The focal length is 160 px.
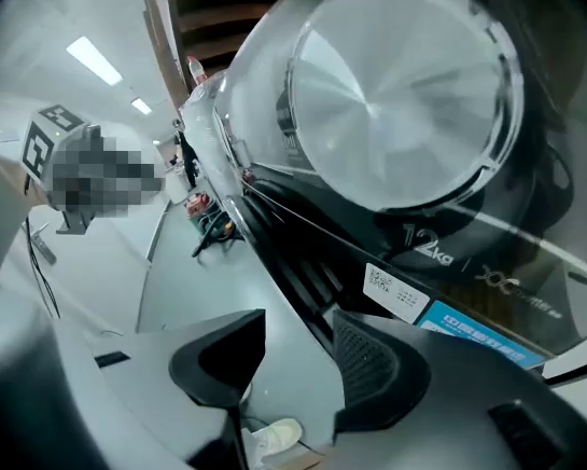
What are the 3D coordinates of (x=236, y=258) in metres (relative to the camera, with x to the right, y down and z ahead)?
(-0.446, 0.182, 1.241)

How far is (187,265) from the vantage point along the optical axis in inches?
54.57

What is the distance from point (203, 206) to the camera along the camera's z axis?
131.7cm

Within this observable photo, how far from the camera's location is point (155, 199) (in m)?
2.60

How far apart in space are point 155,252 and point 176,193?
1.77 m

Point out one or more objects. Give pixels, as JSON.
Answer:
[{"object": "glass door", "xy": [403, 82]}]

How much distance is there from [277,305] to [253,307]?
0.15 metres

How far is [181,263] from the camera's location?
1448mm

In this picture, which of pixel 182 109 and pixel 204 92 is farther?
pixel 182 109

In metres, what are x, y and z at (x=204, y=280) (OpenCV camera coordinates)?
(-0.701, 0.360, 1.180)

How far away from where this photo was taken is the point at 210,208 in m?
1.36

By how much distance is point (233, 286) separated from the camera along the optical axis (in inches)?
41.36

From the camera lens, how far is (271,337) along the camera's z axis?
2.395ft

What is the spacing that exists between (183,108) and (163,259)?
5.472 ft

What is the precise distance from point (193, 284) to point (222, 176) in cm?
93.5

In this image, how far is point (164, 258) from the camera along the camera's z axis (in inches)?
64.46
